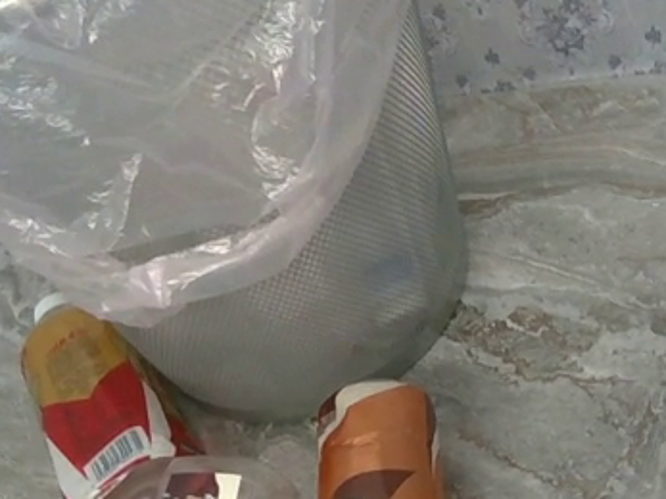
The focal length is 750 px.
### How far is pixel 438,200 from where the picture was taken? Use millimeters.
approx. 386 mm

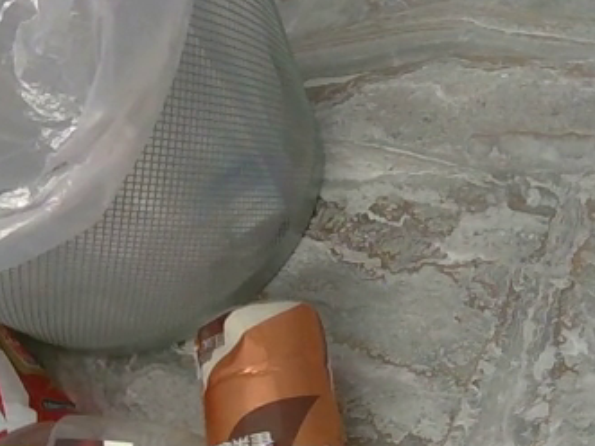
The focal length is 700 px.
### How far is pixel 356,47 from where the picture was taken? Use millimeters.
approx. 450 mm

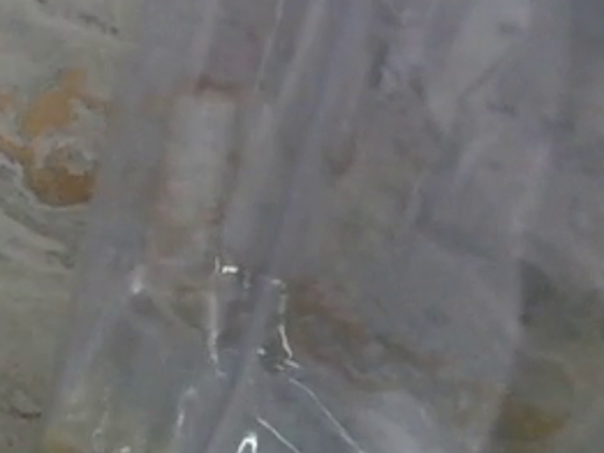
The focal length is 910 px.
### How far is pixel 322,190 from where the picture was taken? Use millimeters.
approx. 86 mm

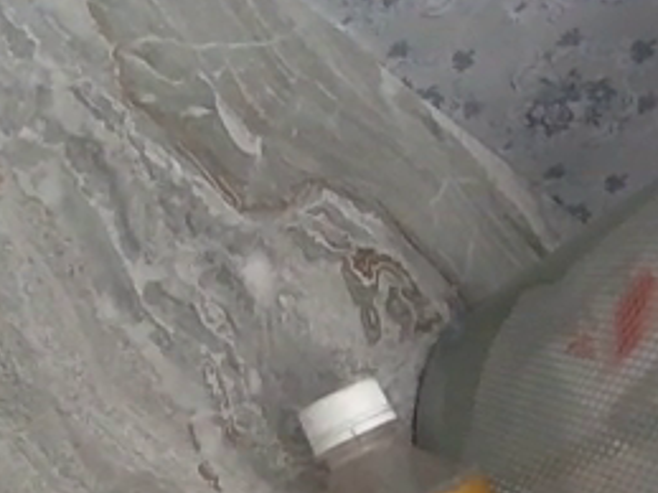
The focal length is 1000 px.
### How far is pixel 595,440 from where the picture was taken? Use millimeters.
approx. 331 mm

